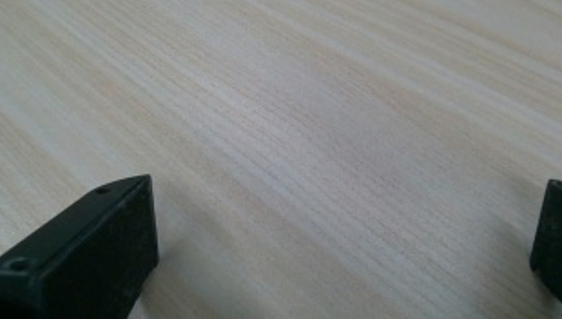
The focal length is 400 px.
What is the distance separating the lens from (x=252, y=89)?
0.403 ft

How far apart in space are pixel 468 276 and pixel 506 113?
52mm

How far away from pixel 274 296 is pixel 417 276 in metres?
0.04

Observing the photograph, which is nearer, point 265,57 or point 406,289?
point 406,289

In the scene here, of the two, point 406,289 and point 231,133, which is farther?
point 231,133

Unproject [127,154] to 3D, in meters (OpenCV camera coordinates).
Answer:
(-0.043, -0.001, 0.114)

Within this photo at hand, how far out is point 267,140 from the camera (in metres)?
0.11

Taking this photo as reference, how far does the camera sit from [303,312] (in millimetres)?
92

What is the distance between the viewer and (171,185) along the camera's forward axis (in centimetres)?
10.9

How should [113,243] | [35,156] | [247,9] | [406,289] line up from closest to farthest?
[113,243] < [406,289] < [35,156] < [247,9]

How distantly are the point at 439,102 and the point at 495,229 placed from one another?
0.134 ft

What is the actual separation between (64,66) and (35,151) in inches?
1.23

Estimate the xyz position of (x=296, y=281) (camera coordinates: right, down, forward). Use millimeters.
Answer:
(4, 30, 96)

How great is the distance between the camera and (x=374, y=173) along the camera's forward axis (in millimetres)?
108

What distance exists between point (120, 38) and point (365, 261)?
10.7 centimetres

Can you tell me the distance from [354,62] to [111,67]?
78 millimetres

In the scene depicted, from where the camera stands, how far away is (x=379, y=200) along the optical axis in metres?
0.10

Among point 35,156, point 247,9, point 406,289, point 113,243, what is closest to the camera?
point 113,243

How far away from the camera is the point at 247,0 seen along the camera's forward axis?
0.462ft

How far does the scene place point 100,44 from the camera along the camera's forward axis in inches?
5.28

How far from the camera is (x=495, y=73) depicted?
12.2 centimetres

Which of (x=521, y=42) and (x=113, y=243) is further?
(x=521, y=42)

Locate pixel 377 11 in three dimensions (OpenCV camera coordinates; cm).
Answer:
(3.4, -5.2, 13.6)
